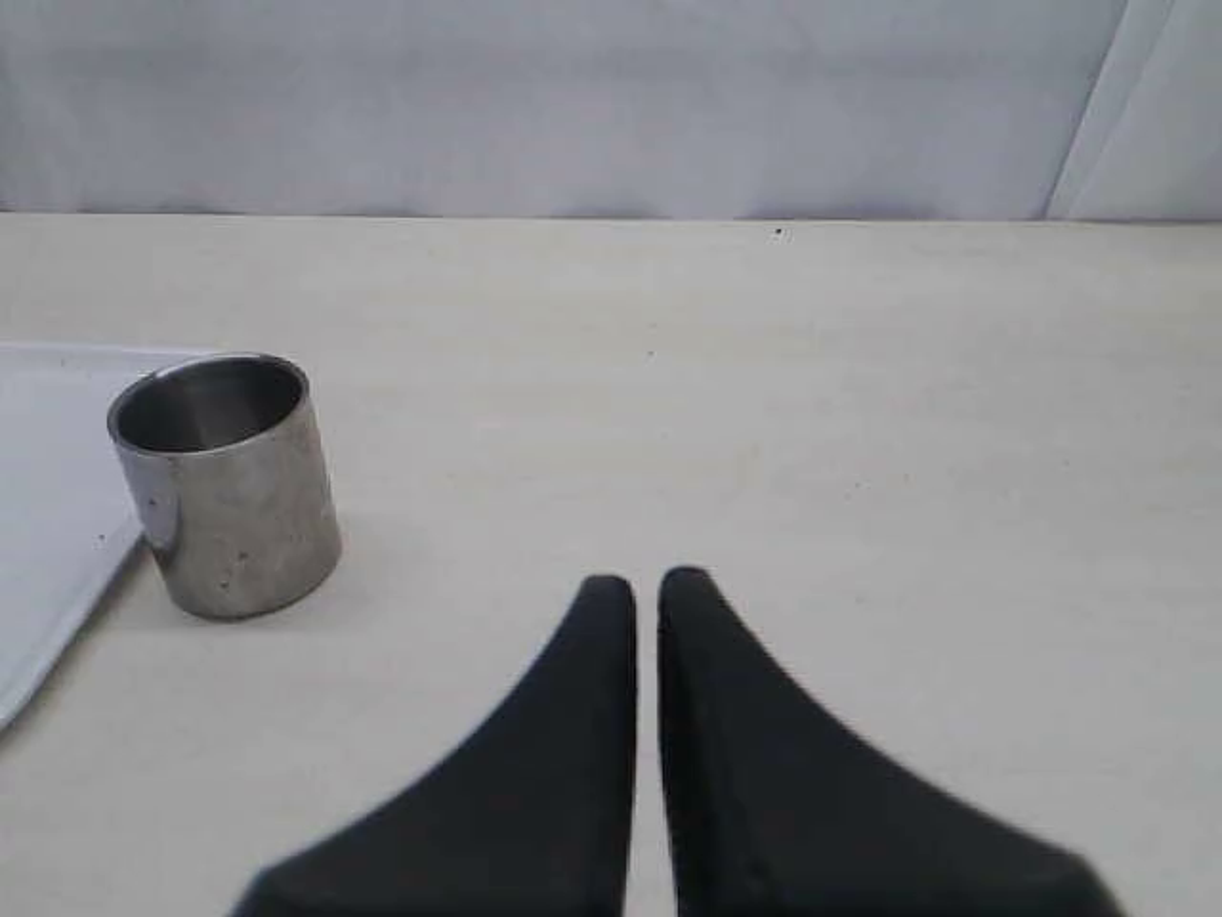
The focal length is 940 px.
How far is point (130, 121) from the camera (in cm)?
70.6
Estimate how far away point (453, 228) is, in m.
0.70
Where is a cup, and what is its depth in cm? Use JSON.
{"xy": [264, 535], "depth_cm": 36.3}
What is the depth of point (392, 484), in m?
0.45
